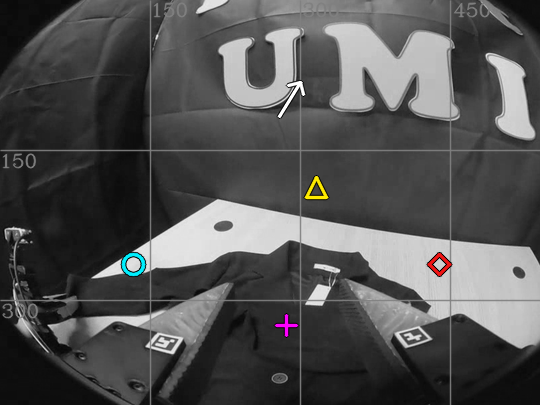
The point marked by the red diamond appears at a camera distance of thirty-seven centimetres.
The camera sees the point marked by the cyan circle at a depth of forty-four centimetres.
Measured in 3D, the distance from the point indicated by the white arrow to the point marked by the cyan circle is sixty-eight centimetres.
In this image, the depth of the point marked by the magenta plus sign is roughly twenty-eight centimetres.
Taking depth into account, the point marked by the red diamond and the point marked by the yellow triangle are forty-one centimetres apart.
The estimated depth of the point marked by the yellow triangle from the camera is sixty-three centimetres.
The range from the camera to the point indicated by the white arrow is fifty-two centimetres.
